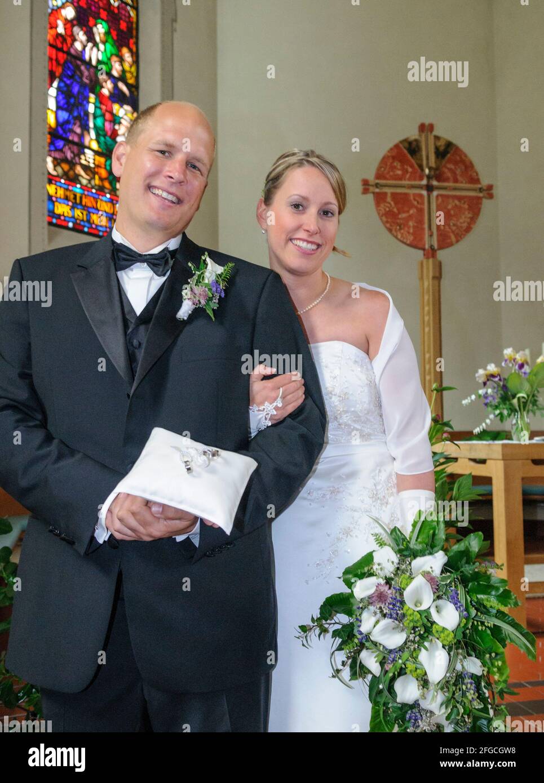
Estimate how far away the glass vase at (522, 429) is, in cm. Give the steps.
Opposite edges: (519, 411), (519, 442)
Actual size ≈ 21.7 cm
Size in the image = 442 − 411 = 31 px
Focal length ≈ 770 px
Distance = focal length × actual size ÷ size in the image = 770 × 21.7 ÷ 31 = 539.0 cm
